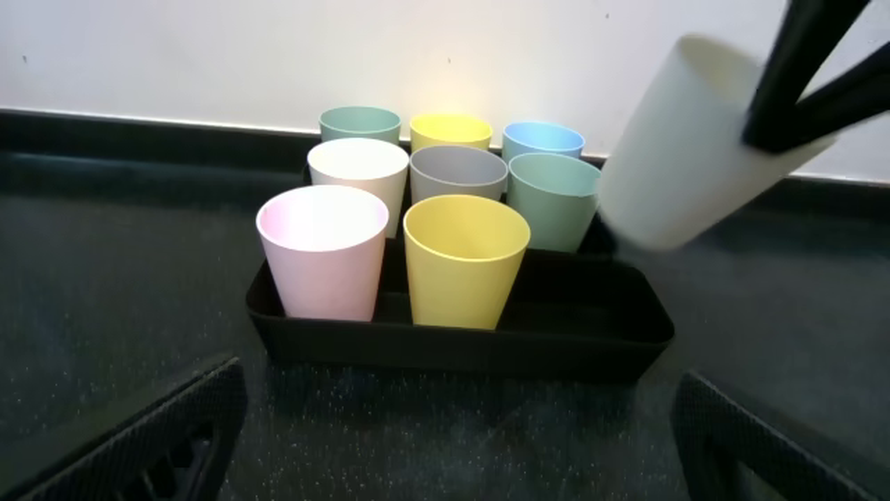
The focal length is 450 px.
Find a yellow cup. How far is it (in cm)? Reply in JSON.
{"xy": [467, 234], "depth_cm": 29.8}
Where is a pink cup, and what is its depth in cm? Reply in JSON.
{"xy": [320, 221], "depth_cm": 29.4}
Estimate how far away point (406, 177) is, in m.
0.36
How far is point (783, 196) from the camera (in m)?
0.49
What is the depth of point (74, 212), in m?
0.40
